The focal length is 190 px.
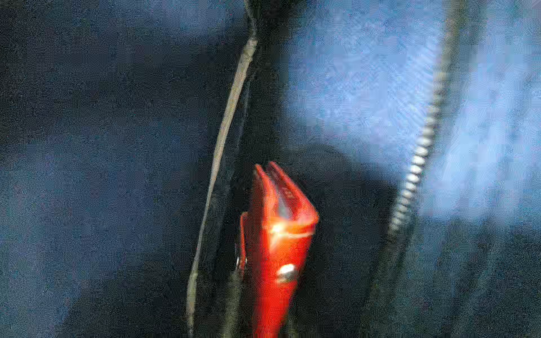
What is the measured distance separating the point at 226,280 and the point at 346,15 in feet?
0.347

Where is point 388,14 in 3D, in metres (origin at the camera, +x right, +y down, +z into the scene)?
(0.038, -0.043, 0.056)

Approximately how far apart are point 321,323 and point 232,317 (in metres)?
0.052

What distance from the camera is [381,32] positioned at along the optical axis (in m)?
0.057

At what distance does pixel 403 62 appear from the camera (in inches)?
2.20

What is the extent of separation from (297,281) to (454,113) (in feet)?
0.218

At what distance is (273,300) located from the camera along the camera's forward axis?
0.064 meters

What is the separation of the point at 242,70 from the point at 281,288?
3.08 inches

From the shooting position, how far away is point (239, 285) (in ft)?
0.256

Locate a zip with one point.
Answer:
[421,152]

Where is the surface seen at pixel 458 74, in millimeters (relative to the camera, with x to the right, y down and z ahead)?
(53, -24, 51)

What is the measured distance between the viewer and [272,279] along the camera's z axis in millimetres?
63

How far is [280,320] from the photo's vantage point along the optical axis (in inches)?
2.54

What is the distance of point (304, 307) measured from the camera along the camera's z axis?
0.220 ft

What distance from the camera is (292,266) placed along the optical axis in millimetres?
62
